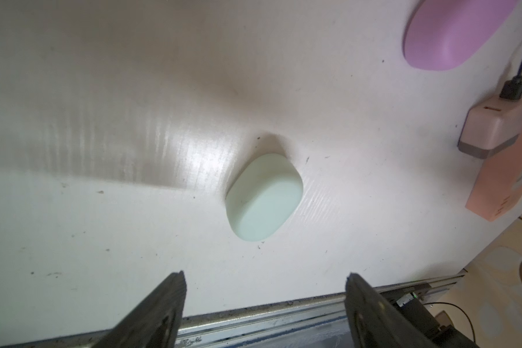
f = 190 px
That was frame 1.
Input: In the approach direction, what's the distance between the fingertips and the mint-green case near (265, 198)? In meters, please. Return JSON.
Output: {"answer_m": 0.037}
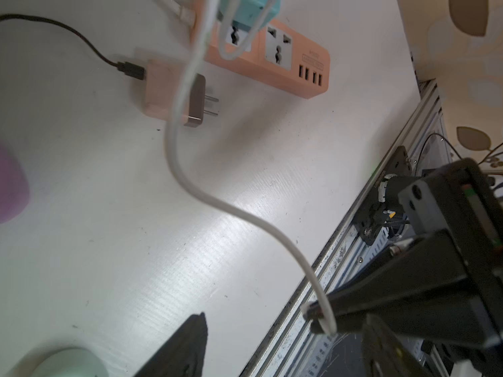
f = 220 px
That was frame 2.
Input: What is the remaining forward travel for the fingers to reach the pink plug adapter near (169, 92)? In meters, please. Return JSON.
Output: {"answer_m": 0.140}
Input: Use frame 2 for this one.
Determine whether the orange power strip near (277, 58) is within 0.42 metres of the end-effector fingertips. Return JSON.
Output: {"answer": true}
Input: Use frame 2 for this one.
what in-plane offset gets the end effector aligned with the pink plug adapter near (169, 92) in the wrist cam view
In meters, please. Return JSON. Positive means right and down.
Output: {"right_m": -0.095, "down_m": -0.079}
